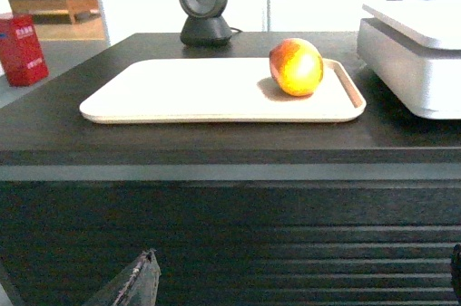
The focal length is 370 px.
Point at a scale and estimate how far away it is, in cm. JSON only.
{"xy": [460, 81], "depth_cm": 31.6}
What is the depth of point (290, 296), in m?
0.399
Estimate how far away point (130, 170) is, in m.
0.343
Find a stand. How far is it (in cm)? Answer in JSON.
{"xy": [204, 6], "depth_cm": 67.5}
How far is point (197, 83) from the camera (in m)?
0.485
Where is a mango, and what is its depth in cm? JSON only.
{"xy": [297, 66], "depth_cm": 40.6}
